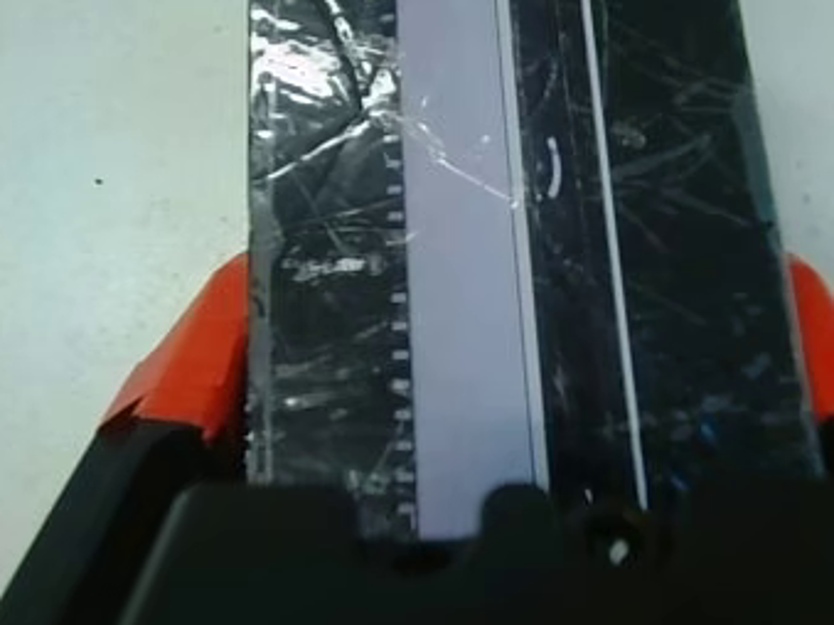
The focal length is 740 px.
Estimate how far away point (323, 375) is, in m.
0.085
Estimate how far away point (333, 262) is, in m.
0.088
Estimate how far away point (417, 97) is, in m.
0.092
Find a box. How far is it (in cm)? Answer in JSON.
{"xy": [517, 257], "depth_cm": 8.8}
